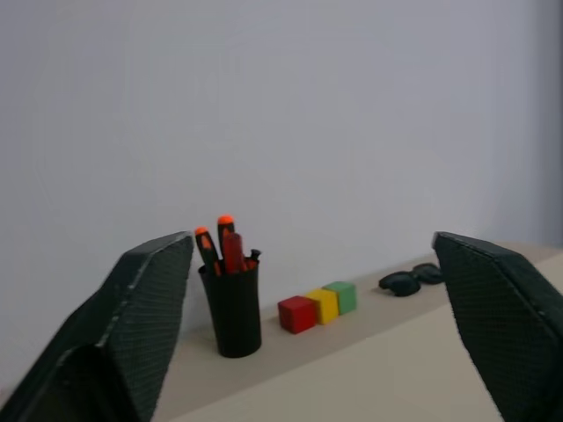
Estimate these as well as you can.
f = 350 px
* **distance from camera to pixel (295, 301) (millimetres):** 538
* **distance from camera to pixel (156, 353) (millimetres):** 74
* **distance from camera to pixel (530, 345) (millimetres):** 63
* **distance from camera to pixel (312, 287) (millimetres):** 672
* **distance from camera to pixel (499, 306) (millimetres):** 71
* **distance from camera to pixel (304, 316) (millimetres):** 524
